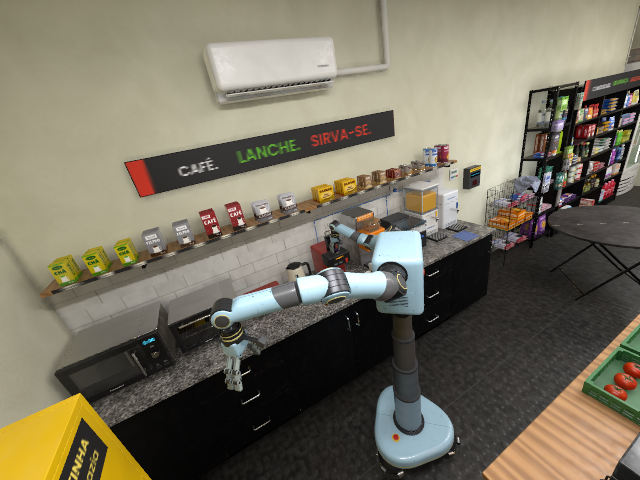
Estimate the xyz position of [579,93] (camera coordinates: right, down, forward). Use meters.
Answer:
(3.045, -1.719, 3.049)

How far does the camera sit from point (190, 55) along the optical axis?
1.573 metres

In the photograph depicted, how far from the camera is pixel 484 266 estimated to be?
105.27 inches

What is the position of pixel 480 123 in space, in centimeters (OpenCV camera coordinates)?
(179.5, -130.3, 290.7)

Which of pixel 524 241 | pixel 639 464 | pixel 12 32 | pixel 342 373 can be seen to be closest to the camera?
pixel 639 464

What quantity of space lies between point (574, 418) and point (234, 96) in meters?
2.361

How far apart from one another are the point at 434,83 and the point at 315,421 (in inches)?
124.29

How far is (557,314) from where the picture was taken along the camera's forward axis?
2.587m

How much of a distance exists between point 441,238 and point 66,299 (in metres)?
2.928

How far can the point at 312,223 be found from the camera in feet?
7.487

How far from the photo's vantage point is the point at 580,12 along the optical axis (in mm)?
3152

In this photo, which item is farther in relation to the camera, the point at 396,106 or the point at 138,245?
the point at 396,106

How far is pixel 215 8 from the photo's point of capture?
61.55 inches

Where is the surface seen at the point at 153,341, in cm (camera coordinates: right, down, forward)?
(-98.6, 60.1, 154.0)

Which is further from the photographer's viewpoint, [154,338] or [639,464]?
[154,338]

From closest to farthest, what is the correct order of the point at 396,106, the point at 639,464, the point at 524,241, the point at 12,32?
1. the point at 639,464
2. the point at 12,32
3. the point at 396,106
4. the point at 524,241

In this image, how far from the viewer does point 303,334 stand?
1.827 meters

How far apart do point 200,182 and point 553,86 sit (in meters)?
4.084

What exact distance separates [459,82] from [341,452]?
3.406 m

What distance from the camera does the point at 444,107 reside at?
260.2 centimetres

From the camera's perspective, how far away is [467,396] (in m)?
2.034

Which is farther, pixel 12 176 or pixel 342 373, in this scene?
pixel 342 373

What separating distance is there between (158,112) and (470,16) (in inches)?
112.44
